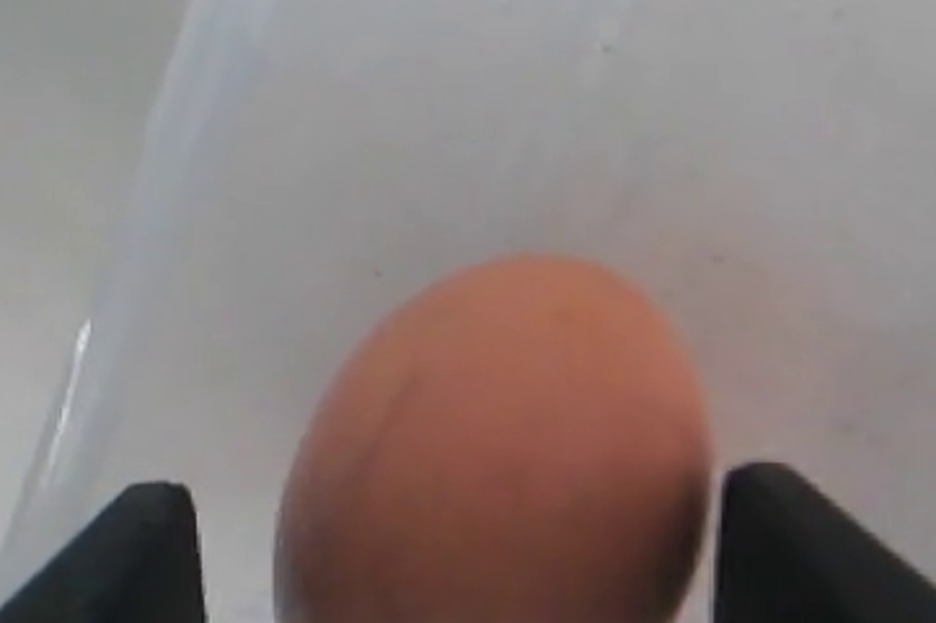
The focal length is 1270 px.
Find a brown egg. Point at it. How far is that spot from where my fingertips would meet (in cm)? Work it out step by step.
Where the fingertips would meet: pixel (454, 571), depth ≈ 12.0 cm
Brown egg: pixel (489, 528), depth ≈ 11.3 cm
Ahead = object depth - fingertip depth = 11.3 - 12.0 = -0.7 cm
Right of the fingertips ≈ 0.3 cm
Down from the fingertips ≈ -0.6 cm
Straight-line distance = sqrt(ahead^2 + right^2 + down^2) = sqrt((-0.7)^2 + 0.3^2 + (-0.6)^2) = 1.0 cm
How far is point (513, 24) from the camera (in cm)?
15.7
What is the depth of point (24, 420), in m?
0.219
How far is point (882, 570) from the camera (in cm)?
9.4
